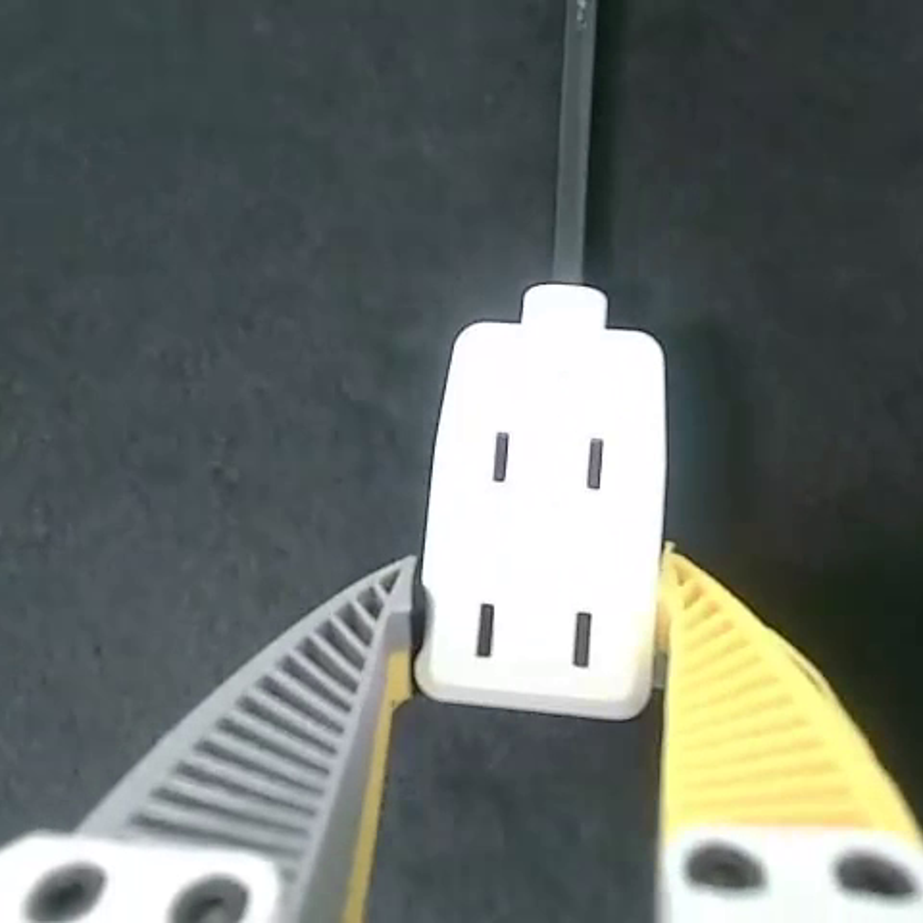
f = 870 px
How wide must the gripper open to fit around the outlet socket?
Answer: 0.027 meters
The outlet socket, length end to end?
Answer: 0.051 meters
Give me the range from the camera to the outlet socket.
Answer: 0.101 meters
